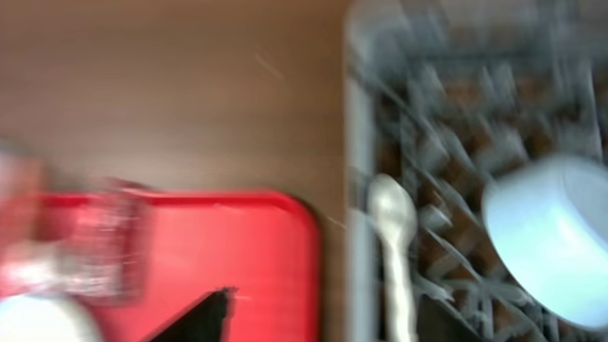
Operator: Gripper needs to go left or right to reach the white spoon?
Robot: Right.
Operator: gripper has to go left to reach the pale blue bowl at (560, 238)? True or false?
Robot: False.
Operator: Determine if the end effector, advanced 14 centimetres along its pointing direction, would still be short of the white spoon. True or false?
Robot: True.
